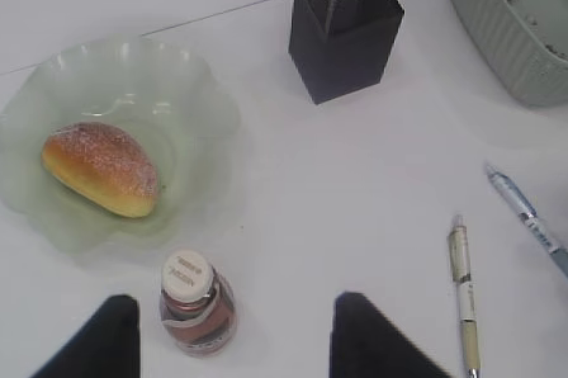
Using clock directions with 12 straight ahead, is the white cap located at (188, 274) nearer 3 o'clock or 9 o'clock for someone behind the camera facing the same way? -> 9 o'clock
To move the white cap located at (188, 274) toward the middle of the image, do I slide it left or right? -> right
